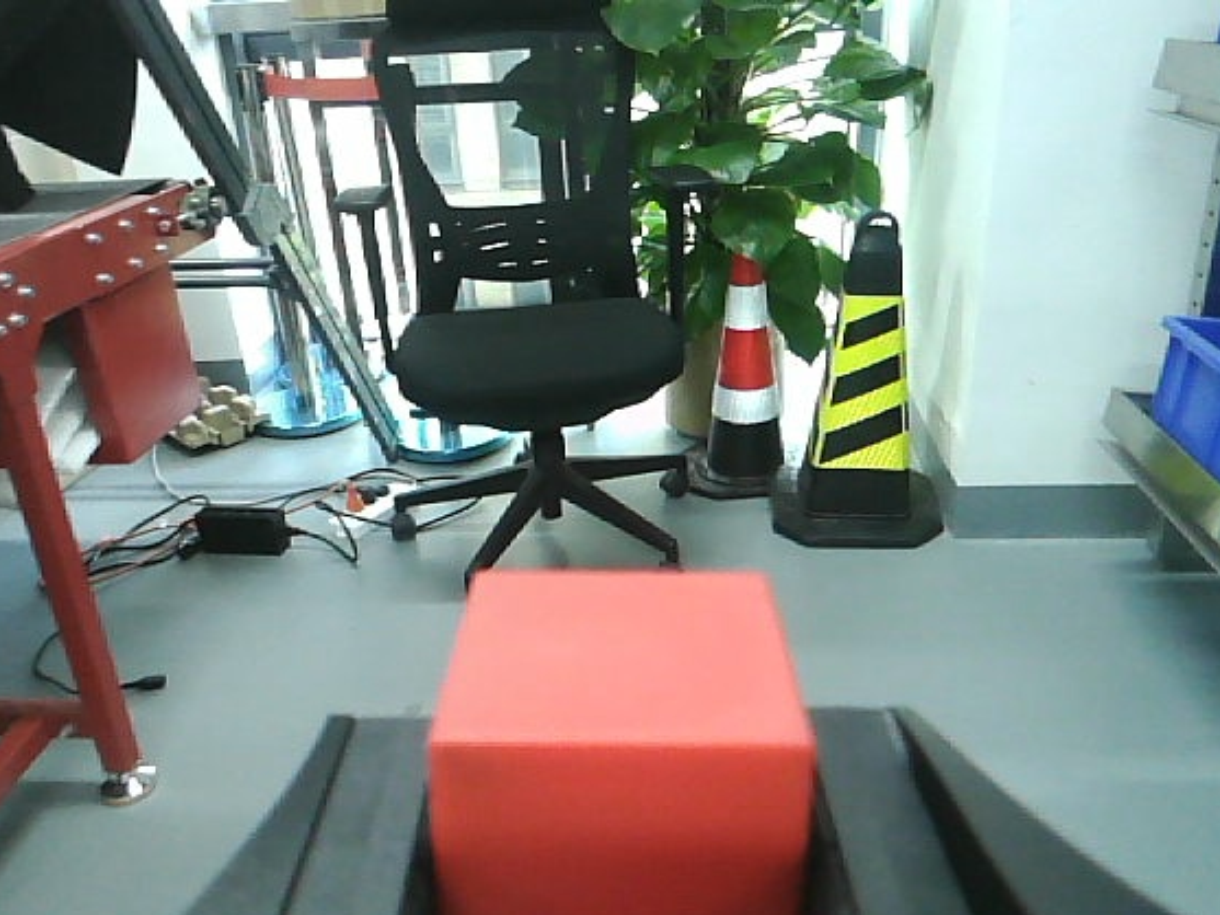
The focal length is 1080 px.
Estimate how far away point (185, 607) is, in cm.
208.7
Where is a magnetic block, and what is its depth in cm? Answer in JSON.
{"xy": [623, 749], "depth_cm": 9.0}
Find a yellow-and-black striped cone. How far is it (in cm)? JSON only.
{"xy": [857, 493], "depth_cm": 216.2}
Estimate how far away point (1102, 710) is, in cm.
163.0
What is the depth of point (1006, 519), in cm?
209.5
